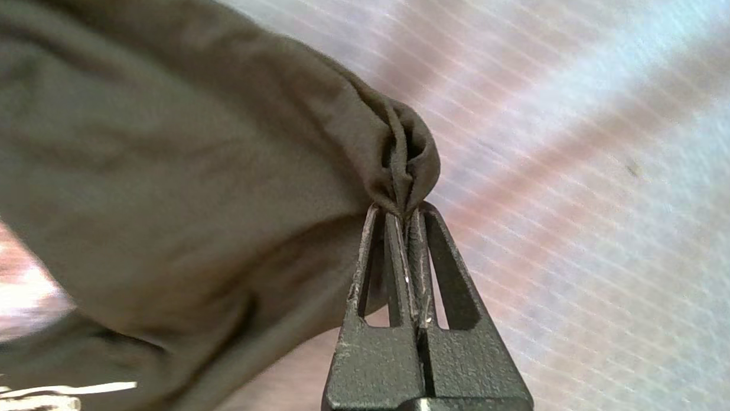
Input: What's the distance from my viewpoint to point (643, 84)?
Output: 14.8 centimetres
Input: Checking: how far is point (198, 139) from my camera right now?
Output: 15.4 centimetres
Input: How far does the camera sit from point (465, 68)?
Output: 16.0 centimetres
